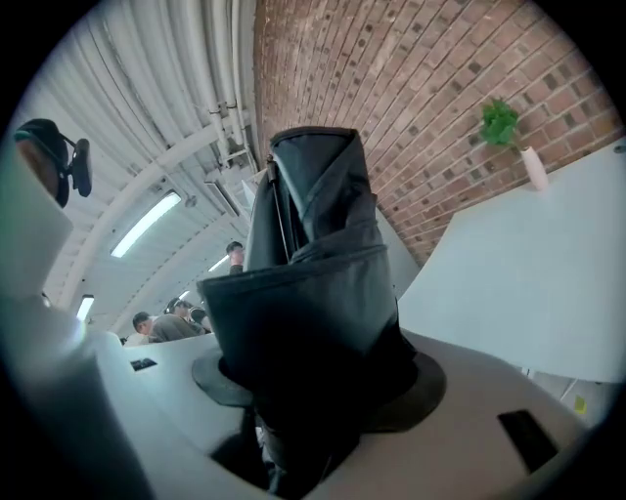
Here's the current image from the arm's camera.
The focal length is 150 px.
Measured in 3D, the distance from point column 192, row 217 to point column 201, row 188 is sixty-six centimetres.
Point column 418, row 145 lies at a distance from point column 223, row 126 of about one hundred sixty-five centimetres.
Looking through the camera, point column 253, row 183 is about sixty-eight centimetres away.
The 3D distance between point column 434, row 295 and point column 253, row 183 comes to eighty-five centimetres.
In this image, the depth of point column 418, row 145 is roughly forty-seven centimetres.
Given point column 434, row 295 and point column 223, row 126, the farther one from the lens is point column 223, row 126.
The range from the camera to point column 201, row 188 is one hundred ninety-two centimetres.
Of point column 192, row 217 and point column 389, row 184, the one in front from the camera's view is point column 389, row 184.
